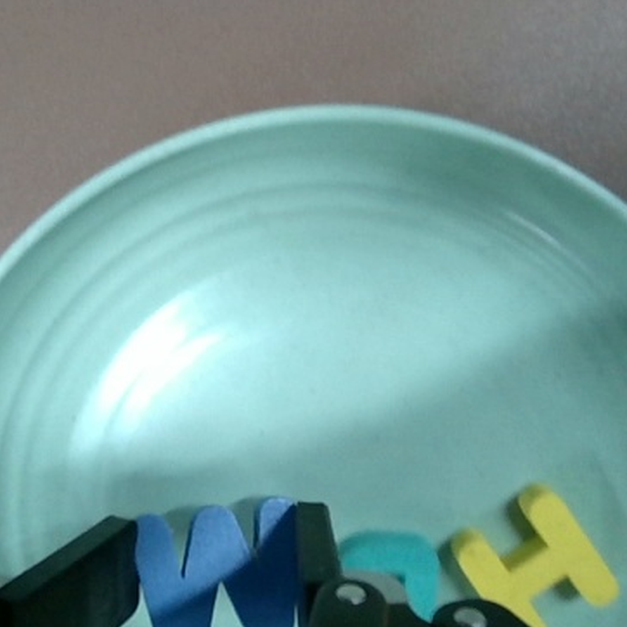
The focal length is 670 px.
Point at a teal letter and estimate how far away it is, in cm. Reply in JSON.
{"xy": [395, 563], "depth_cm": 16.3}
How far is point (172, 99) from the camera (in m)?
0.172
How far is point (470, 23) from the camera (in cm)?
16.7
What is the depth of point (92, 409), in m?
0.174
